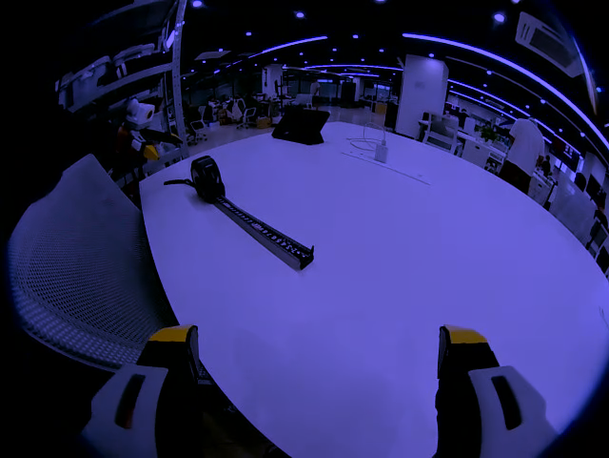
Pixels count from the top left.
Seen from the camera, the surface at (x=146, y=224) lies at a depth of 12.5 in.
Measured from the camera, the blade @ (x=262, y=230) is 11.3 in away.
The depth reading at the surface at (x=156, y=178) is 20.1 in.
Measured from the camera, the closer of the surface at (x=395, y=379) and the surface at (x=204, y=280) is the surface at (x=395, y=379).
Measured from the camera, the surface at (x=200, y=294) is 8.4 in away.
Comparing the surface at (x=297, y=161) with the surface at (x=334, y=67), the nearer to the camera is the surface at (x=297, y=161).
